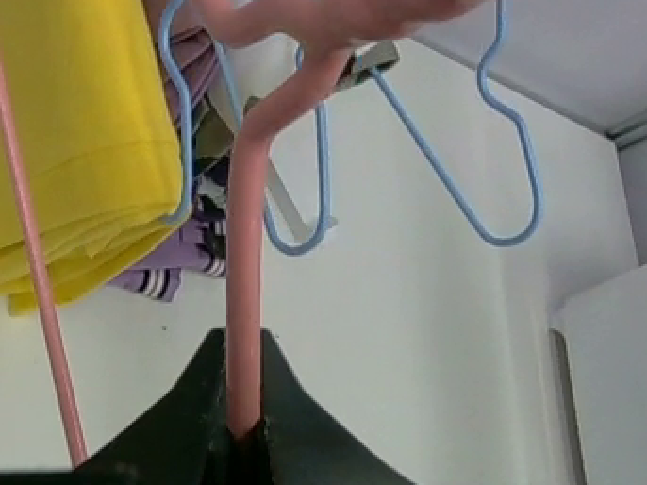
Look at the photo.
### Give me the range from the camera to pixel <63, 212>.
0.295 m.

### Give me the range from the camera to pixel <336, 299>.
0.640 m.

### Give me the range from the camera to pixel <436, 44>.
0.878 m.

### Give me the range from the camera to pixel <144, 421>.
0.095 m.

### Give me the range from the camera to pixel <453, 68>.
0.874 m.

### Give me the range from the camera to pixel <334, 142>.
0.706 m.

